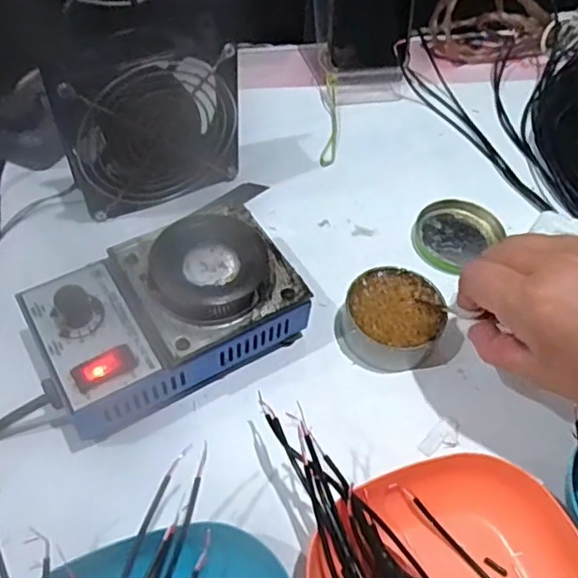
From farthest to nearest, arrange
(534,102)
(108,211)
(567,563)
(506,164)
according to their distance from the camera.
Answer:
(534,102) → (506,164) → (108,211) → (567,563)

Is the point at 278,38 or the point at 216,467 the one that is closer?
the point at 216,467

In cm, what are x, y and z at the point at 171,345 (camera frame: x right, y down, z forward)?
(-6.5, 3.2, 32.5)

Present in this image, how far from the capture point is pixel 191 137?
1.362 ft

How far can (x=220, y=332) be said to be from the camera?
0.334 m

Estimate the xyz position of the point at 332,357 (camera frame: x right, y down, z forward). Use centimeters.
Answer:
(2.8, 4.4, 37.6)

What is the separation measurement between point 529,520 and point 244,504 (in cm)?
15.0

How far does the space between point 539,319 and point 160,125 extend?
271mm

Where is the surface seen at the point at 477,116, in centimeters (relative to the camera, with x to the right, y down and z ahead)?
(17.3, -15.8, 53.2)

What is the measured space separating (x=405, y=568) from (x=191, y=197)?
0.298 m

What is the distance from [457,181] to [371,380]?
0.204 meters

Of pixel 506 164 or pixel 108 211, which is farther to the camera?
pixel 506 164

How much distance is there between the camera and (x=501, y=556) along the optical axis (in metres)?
0.304

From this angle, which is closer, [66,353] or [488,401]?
[66,353]

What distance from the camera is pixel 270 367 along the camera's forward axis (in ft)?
1.221

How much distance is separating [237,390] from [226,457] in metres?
0.044

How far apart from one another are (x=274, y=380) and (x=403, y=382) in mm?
82

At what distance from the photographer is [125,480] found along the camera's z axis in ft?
1.052

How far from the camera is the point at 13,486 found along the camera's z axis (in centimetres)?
31.1

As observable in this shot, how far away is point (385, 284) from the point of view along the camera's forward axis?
38.6 centimetres

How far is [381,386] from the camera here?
0.367 meters

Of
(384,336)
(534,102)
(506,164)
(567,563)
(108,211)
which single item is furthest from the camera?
(534,102)

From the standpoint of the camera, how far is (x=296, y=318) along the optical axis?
357mm
